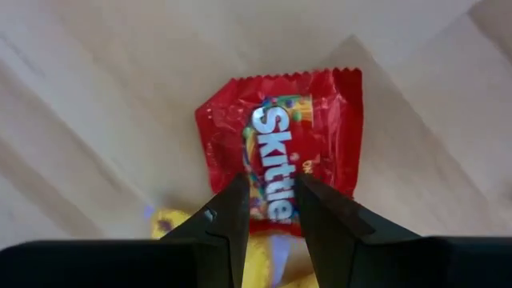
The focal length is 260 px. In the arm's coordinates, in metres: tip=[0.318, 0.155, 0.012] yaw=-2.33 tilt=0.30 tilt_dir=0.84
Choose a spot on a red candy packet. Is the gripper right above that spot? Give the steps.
Red candy packet: at (280, 122)
Going straight down, the gripper lands at: (279, 186)
Gap right in the image ≈ -0.002 m
Gap up in the image ≈ 0.027 m
Image right, in the arm's axes = (cos(yaw), sin(yaw)) = (cos(-2.33), sin(-2.33)) = (-0.688, -0.725)
Image up, in the arm's axes = (-sin(yaw), cos(yaw)) = (0.725, -0.688)
Move = gap right * image right + gap up * image up = -0.002 * (-0.688, -0.725) + 0.027 * (0.725, -0.688) = (0.021, -0.017) m
New position = tip + move = (0.318, 0.155) + (0.021, -0.017) = (0.339, 0.138) m
Length of the move = sqrt(0.021^2 + (-0.017)^2) = 0.027 m
Lined up (within 0.02 m)? 0.027 >= 0.02, so no
